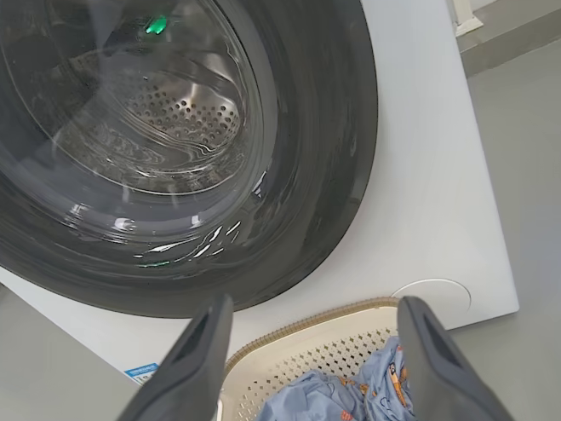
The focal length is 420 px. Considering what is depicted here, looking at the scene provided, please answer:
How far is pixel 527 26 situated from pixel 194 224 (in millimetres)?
944

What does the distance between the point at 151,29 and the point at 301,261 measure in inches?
9.65

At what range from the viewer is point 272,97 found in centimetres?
37.2

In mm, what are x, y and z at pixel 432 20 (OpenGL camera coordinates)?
(114, 141, -317)

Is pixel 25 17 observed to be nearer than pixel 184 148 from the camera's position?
Yes

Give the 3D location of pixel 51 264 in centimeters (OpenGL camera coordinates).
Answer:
(-24.8, -6.0, -46.3)

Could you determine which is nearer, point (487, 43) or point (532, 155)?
point (532, 155)

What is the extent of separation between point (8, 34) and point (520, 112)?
2.820 feet

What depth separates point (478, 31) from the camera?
40.72 inches

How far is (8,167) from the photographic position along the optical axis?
43.4 cm

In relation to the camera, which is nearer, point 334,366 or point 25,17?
point 25,17

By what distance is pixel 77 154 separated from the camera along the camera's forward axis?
45.6 centimetres

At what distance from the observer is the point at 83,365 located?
3.042 feet

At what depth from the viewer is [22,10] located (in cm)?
36.6

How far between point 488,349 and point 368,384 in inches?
6.30

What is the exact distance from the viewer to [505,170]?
0.73 m

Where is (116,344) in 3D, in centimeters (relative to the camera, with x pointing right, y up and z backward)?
(-22.8, -18.8, -58.3)

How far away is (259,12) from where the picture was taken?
0.30m

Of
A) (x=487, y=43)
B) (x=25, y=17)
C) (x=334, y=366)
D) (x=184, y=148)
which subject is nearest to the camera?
(x=25, y=17)

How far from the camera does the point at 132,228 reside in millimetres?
468

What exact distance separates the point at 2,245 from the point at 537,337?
613 millimetres

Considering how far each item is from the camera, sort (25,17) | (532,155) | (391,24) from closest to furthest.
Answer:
(391,24) < (25,17) < (532,155)

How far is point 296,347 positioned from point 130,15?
0.40 meters
